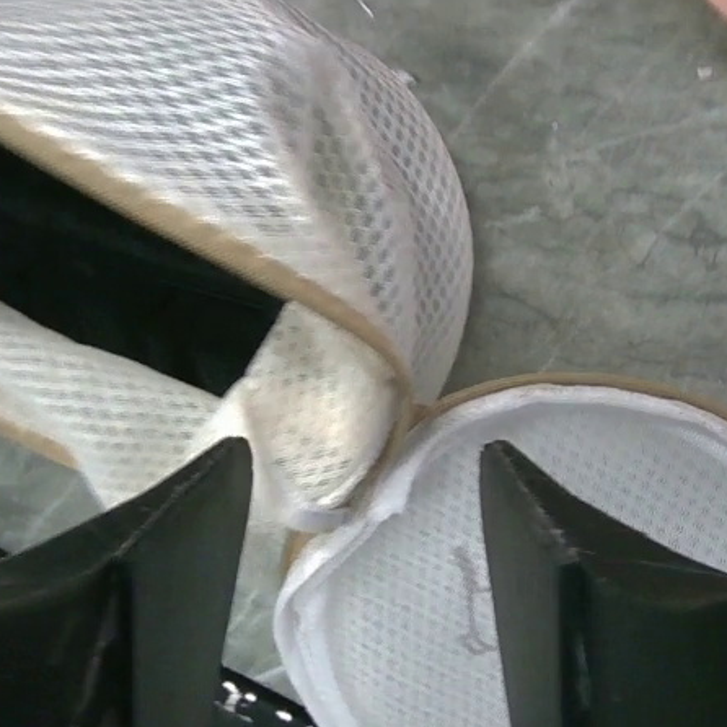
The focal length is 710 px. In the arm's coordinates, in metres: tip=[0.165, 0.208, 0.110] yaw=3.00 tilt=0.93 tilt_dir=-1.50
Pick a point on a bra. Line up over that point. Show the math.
Bra: pixel (96, 271)
Going straight down, the gripper lands at: (403, 443)
Gap right in the image ≈ -0.101 m
Gap up in the image ≈ 0.049 m
Image right, in the arm's axes = (cos(yaw), sin(yaw)) = (cos(3.00), sin(3.00)) = (-0.990, 0.141)
Image up, in the arm's axes = (-sin(yaw), cos(yaw)) = (-0.141, -0.990)
Move = gap right · image right + gap up · image up = -0.101 · (-0.990, 0.141) + 0.049 · (-0.141, -0.990) = (0.093, -0.063) m
New position = tip + move = (0.165, 0.208) + (0.093, -0.063) = (0.258, 0.145) m
Distance to move = √(0.093² + (-0.063)²) = 0.112 m
Lined up to begin with (within 0.02 m)? 0.112 ≥ 0.02, so no
